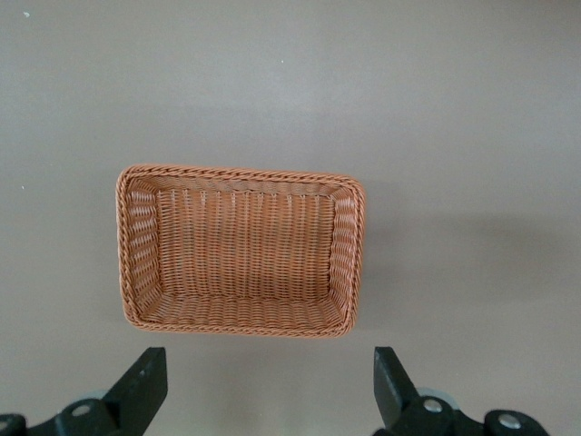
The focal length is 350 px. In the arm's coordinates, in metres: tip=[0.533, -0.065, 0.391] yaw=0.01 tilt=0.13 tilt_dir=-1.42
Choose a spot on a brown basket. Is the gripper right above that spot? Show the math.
Brown basket: at (137, 272)
Going straight down, the gripper lands at: (281, 208)
Offset right in the image ≈ -0.211 m
Offset up in the image ≈ -0.082 m
Image right, in the arm's axes = (cos(yaw), sin(yaw)) = (cos(0.01), sin(0.01)) = (1.000, 0.010)
Image up, in the arm's axes = (-sin(yaw), cos(yaw)) = (-0.010, 1.000)
Move = offset right × image right + offset up × image up = -0.211 × (1.000, 0.010) + (-0.082) × (-0.010, 1.000) = (-0.210, -0.084) m
Target = tip + move = (0.533, -0.065) + (-0.210, -0.084) = (0.323, -0.149) m
Length of the move = √((-0.210)² + (-0.084)²) = 0.226 m
Lined up (within 0.02 m)? 0.226 ≥ 0.02, so no
